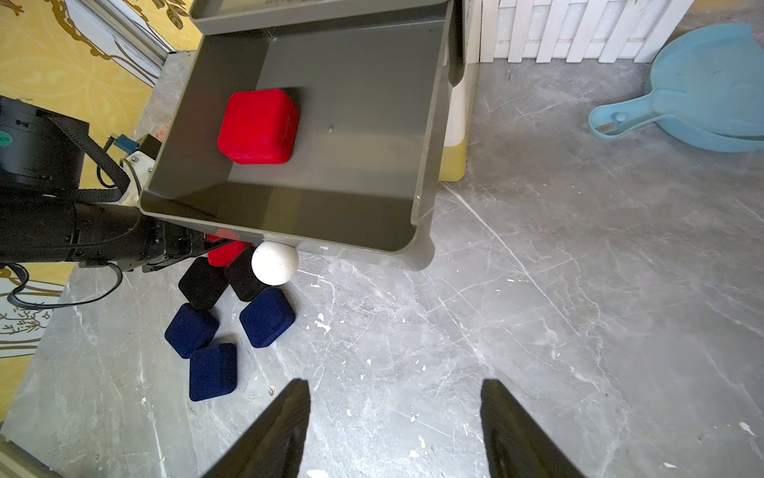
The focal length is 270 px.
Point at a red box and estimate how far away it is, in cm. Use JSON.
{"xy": [258, 130], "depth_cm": 21.5}
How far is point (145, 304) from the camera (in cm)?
42.6
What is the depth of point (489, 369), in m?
0.281
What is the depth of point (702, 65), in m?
0.291
